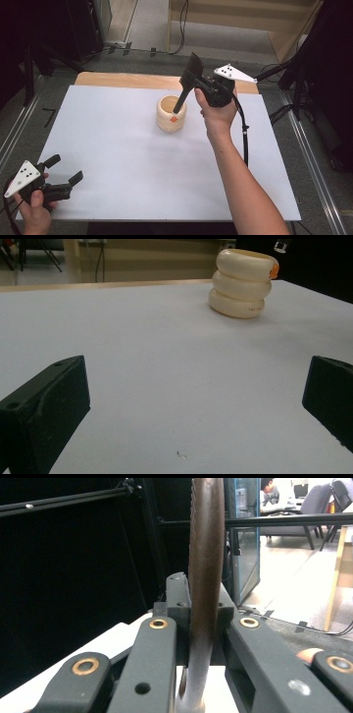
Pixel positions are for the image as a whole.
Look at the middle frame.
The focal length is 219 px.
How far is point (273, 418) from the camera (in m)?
0.196
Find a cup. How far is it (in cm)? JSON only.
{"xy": [242, 286], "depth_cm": 35.0}
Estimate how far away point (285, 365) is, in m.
0.272
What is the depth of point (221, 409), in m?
0.197
